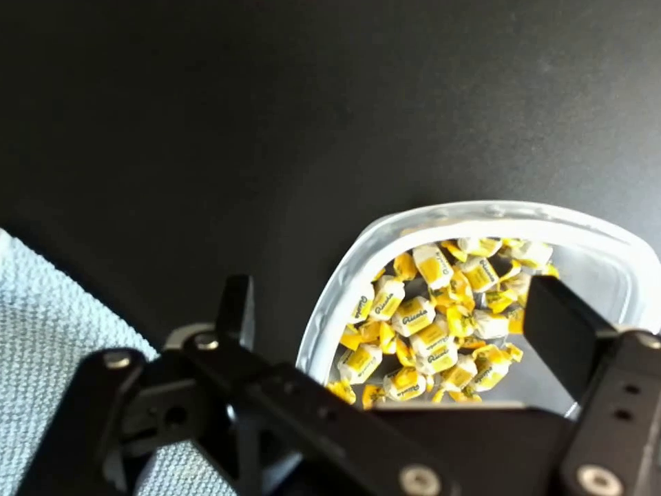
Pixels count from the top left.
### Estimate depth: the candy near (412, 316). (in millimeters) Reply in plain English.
Along the camera's viewing axis, the candy near (412, 316) is 270 millimeters out.

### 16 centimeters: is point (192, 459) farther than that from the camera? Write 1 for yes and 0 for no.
1

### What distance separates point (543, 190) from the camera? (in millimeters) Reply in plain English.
In this image, the depth of point (543, 190) is roughly 270 millimeters.

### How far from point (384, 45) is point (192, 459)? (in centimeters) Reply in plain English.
Point (192, 459) and point (384, 45) sit about 25.3 centimeters from each other.

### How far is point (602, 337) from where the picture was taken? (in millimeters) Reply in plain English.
Seen from the camera, point (602, 337) lies at a depth of 130 millimeters.

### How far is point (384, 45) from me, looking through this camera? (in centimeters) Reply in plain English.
The z-distance from the camera to point (384, 45) is 21.7 centimeters.

